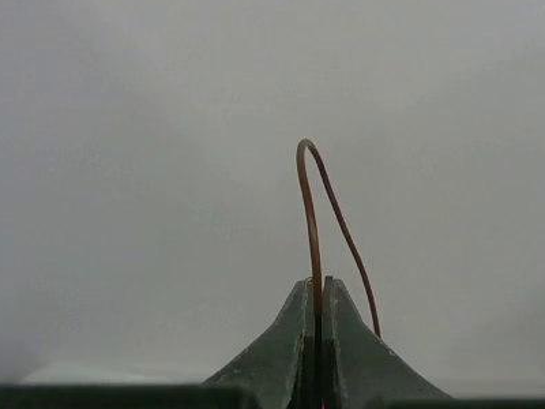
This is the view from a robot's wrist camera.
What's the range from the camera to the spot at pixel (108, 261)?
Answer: Approx. 20.2 inches
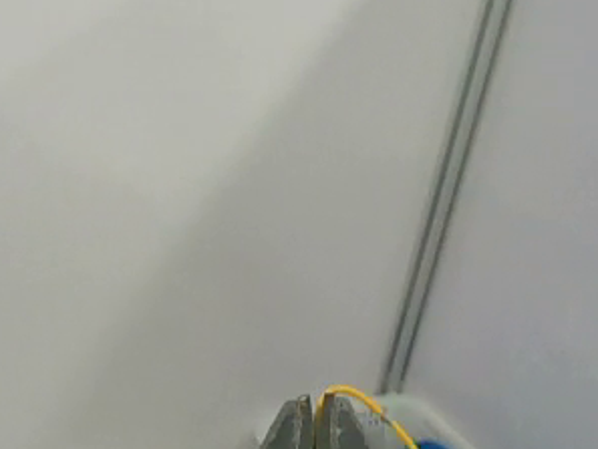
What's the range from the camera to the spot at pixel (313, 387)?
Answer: Approx. 39.3 inches
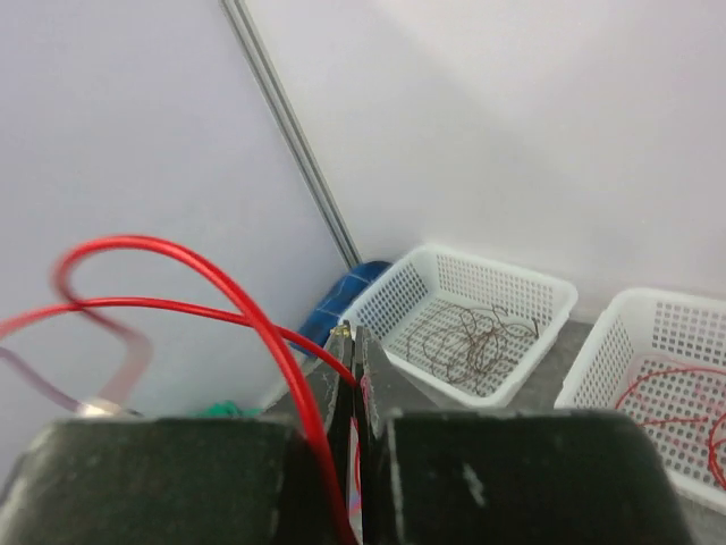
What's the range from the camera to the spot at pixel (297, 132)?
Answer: Approx. 35.2 inches
